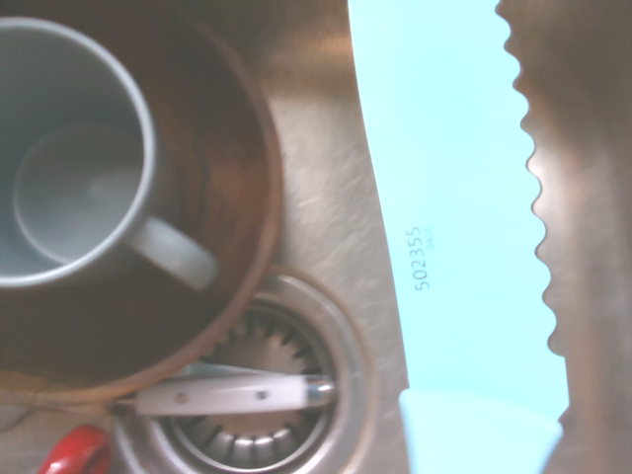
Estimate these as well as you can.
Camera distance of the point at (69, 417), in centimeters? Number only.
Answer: 29.4
